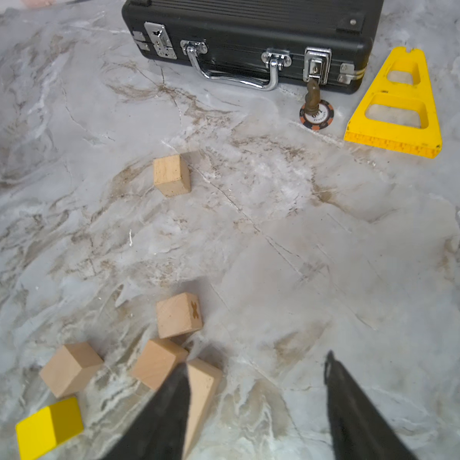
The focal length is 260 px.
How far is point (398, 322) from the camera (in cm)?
23.1
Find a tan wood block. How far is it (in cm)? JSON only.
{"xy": [178, 310], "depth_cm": 22.5}
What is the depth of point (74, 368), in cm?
21.9
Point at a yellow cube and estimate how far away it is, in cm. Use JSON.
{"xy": [53, 425], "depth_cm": 20.8}
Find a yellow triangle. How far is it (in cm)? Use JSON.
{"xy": [416, 141], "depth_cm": 26.6}
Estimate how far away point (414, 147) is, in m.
0.274
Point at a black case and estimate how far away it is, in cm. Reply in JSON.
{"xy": [240, 27], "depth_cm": 28.0}
